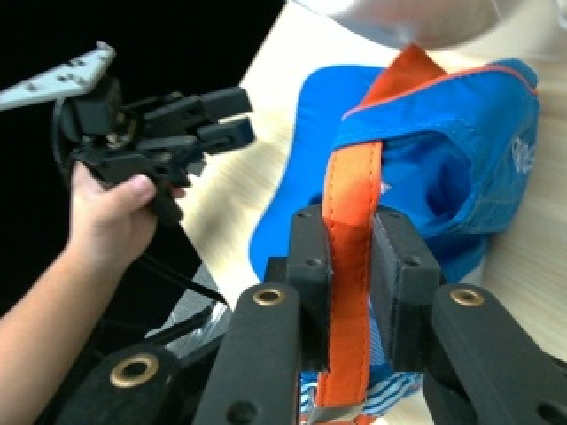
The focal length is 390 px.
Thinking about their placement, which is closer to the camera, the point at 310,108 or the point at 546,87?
the point at 546,87

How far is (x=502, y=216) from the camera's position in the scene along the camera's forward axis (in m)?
0.161

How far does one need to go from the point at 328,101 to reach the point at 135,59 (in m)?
0.917

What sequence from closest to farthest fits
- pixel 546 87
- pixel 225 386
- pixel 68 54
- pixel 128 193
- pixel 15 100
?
pixel 225 386 → pixel 546 87 → pixel 15 100 → pixel 128 193 → pixel 68 54

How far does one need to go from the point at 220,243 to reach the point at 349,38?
22.7 centimetres

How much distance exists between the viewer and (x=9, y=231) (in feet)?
3.524

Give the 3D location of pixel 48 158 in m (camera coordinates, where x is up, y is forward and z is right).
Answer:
(0.140, 1.037, -0.602)

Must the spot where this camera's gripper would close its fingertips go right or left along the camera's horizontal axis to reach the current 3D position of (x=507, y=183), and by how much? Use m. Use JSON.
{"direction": "right", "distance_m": 0.072}

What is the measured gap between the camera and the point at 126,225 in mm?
334

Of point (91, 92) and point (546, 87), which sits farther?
point (91, 92)

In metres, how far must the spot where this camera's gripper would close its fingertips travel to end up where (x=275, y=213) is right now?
0.198

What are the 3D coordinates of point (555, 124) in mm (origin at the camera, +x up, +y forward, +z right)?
(43, 178, 134)

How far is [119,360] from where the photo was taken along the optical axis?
61 millimetres

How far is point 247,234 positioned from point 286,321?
0.288 meters

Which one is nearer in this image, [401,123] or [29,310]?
[401,123]

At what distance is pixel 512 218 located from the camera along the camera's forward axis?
17.3 centimetres

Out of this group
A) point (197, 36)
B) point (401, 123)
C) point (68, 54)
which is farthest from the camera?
point (197, 36)

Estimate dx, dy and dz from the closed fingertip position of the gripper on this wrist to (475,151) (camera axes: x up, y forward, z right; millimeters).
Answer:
(27, 15, 48)

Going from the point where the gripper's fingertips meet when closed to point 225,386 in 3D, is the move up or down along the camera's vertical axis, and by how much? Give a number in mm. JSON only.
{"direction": "down", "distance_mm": 17}

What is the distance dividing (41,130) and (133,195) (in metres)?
0.877

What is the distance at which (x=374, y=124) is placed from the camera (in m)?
0.129

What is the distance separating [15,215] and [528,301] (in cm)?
121.2

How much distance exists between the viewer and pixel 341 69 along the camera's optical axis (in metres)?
0.265

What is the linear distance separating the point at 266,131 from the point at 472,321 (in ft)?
1.154

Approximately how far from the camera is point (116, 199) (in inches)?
11.94

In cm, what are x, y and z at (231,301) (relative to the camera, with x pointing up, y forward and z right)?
(-7.6, 33.2, -4.4)

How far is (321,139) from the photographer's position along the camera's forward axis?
29.4 centimetres
